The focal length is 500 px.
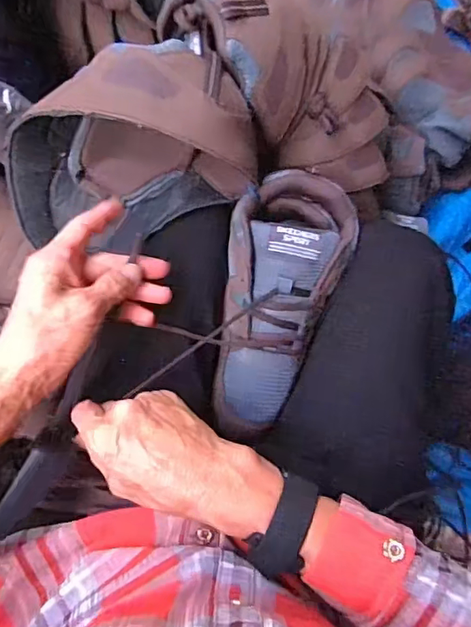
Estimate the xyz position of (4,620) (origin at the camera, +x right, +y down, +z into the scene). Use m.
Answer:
(-0.156, 0.208, 0.338)

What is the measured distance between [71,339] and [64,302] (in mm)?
24

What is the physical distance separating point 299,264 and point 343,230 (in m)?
0.058

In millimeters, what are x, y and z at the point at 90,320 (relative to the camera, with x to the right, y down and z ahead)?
(-93, 5, 319)

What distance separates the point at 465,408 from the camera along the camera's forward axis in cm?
83.4

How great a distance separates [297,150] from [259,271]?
0.445 ft

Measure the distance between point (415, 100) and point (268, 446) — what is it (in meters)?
0.580

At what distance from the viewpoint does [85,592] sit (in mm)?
334

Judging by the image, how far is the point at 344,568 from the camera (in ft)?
0.944

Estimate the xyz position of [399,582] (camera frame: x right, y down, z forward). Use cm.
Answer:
(9.2, 15.2, 28.0)

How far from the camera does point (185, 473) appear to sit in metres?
0.304

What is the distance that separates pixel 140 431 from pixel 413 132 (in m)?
0.598

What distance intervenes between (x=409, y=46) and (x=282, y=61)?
16.32 inches

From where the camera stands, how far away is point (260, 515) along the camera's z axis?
0.969 feet

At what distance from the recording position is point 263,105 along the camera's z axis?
0.399 metres

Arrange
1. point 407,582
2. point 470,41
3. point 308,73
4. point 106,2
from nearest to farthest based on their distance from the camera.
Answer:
1. point 407,582
2. point 308,73
3. point 106,2
4. point 470,41

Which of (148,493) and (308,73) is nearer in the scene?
(148,493)

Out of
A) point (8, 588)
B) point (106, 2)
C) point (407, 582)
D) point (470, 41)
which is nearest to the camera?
point (407, 582)

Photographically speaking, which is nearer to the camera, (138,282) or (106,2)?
(138,282)

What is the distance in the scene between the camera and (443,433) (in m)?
0.838

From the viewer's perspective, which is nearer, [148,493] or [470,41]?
[148,493]

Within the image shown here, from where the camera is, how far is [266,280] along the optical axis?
41.3cm

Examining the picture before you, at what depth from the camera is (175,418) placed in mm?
327
